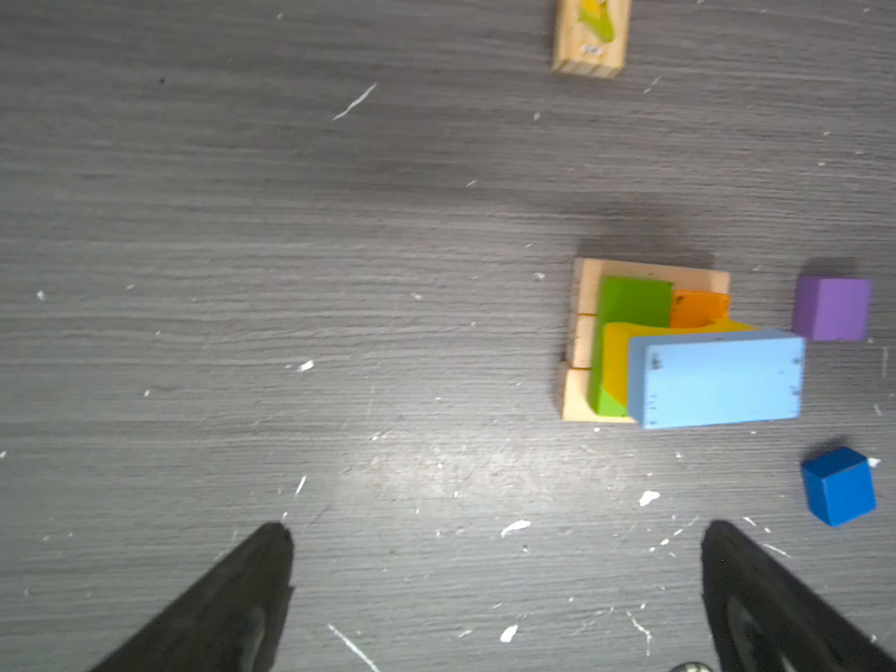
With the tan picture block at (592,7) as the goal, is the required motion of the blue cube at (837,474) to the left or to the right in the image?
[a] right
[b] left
[b]

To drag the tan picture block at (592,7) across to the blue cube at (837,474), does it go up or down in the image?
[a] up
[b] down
[b]

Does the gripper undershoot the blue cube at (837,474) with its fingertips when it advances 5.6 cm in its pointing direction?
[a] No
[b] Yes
[b]

